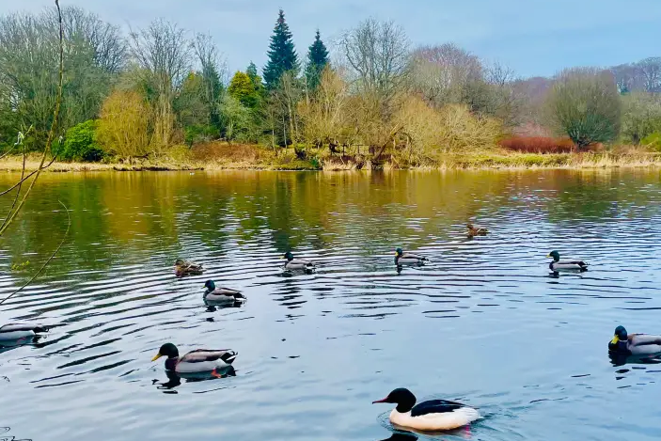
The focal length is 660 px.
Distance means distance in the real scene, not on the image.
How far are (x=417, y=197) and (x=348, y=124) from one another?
1055 inches

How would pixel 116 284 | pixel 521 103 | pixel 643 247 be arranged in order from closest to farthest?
pixel 116 284
pixel 643 247
pixel 521 103

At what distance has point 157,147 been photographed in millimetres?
61868

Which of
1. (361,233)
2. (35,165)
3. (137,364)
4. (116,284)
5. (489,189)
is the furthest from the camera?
(35,165)

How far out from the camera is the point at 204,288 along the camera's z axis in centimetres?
1518

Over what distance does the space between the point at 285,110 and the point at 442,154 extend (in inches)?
704

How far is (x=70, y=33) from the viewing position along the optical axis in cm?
6612

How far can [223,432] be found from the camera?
7.76 metres

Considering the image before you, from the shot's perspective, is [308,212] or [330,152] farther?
[330,152]

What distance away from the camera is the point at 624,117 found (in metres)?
65.1

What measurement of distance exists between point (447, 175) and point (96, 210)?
1109 inches

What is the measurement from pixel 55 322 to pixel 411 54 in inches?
2429

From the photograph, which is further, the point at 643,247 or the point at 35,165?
the point at 35,165

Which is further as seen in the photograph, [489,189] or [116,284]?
[489,189]

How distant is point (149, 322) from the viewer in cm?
1226

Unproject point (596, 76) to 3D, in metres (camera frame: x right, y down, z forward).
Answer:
(25.92, -14.01, 63.54)

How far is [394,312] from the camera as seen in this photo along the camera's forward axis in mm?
12659

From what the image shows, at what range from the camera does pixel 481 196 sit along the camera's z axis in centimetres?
3399

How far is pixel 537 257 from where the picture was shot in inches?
705

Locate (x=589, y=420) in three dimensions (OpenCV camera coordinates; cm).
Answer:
(302, 234, 751)

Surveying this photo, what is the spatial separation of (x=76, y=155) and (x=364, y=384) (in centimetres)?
6037

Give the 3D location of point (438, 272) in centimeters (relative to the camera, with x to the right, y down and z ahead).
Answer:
(272, 130, 1641)

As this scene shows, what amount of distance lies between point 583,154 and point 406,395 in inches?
2230
